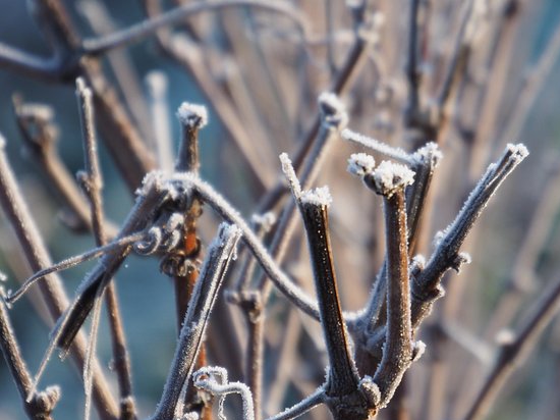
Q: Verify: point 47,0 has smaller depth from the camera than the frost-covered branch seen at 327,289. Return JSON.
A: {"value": false}
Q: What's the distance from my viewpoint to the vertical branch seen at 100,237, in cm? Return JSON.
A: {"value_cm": 34.6}
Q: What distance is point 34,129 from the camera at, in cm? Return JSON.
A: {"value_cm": 43.6}
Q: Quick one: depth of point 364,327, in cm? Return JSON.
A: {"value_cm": 30.6}
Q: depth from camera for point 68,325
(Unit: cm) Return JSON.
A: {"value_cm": 30.2}
